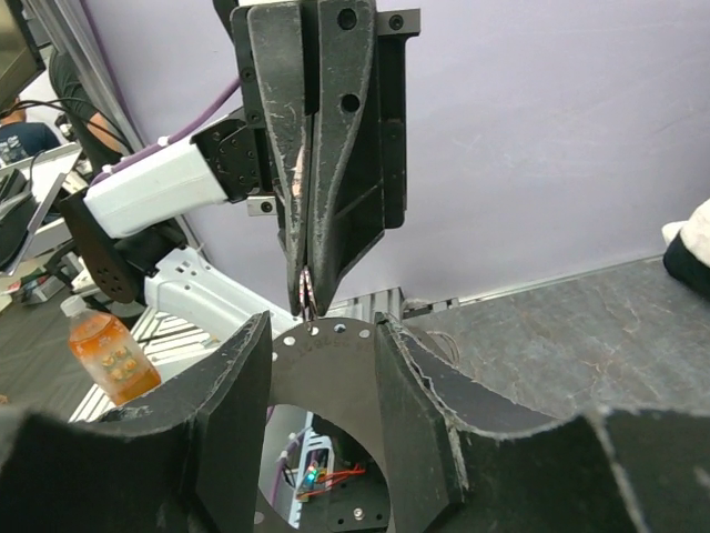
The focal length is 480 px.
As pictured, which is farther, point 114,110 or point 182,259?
point 114,110

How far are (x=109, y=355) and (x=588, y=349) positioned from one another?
2.125 feet

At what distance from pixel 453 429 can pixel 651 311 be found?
0.62 metres

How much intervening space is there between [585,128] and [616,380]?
1.094 feet

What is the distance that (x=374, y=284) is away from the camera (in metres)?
0.81

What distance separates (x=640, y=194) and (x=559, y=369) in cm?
30.8

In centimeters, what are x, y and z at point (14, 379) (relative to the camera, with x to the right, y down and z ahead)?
(-206.9, 68.6, 277.5)

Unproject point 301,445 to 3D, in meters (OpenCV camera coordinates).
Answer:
(-0.066, 0.219, 0.582)

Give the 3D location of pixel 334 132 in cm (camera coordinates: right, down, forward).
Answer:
(-0.8, -5.0, 18.1)

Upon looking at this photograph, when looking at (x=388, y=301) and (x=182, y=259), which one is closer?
(x=182, y=259)

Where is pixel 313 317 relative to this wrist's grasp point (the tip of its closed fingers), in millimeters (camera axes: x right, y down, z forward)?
(-4, 0, 15)

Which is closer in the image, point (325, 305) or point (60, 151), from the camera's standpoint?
point (325, 305)

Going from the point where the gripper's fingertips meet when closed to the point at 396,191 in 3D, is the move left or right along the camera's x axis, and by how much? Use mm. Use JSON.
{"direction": "right", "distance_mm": 29}

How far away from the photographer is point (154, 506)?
0.05m

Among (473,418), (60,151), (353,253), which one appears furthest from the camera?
(60,151)

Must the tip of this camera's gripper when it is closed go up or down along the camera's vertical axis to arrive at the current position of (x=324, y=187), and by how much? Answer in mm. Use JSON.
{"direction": "up", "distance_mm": 46}

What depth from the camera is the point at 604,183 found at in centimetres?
69.2

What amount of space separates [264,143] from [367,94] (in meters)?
0.06

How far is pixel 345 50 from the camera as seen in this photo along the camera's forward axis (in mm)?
183

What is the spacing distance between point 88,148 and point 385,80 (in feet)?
1.68

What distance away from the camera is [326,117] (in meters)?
0.18

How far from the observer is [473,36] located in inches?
23.71

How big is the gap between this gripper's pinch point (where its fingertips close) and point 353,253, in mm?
63

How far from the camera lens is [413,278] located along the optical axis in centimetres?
79.4

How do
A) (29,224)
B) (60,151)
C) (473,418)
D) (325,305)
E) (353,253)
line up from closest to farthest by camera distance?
1. (473,418)
2. (325,305)
3. (353,253)
4. (29,224)
5. (60,151)

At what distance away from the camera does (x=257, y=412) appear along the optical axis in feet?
0.36

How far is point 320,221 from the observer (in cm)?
17.0
